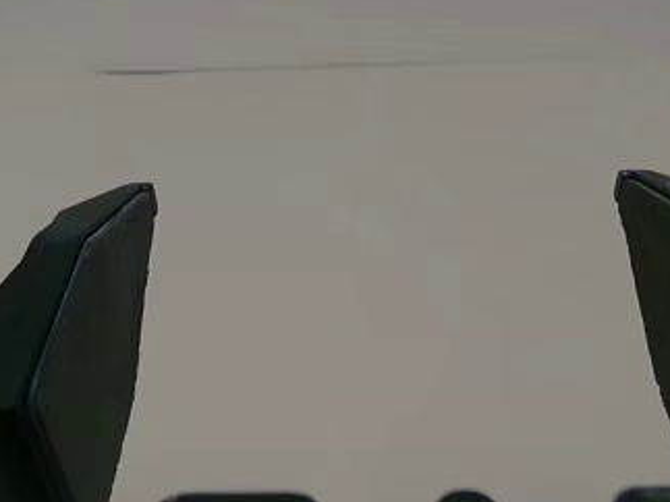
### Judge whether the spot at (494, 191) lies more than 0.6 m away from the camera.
no

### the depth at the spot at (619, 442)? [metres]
About 0.255 m.

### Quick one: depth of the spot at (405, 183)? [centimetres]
That's 36.5 cm.

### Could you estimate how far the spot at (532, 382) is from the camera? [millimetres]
The spot at (532, 382) sits about 273 mm away.

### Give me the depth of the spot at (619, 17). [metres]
Depth: 0.514 m.

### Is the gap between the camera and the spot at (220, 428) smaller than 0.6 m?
yes

